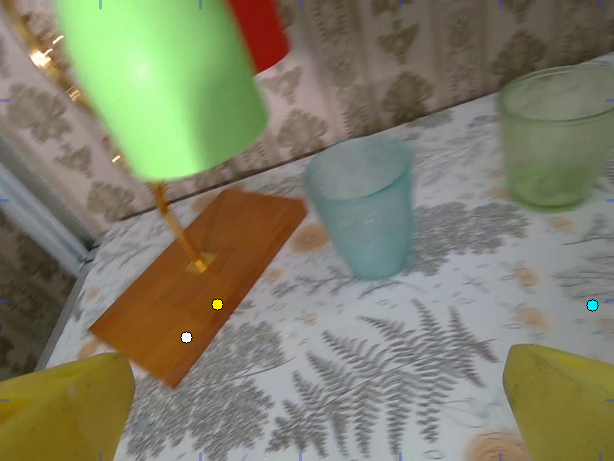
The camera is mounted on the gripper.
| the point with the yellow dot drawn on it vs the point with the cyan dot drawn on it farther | point with the yellow dot drawn on it |
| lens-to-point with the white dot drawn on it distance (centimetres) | 31.1 |
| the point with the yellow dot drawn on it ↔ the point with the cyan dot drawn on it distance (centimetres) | 28.0 |
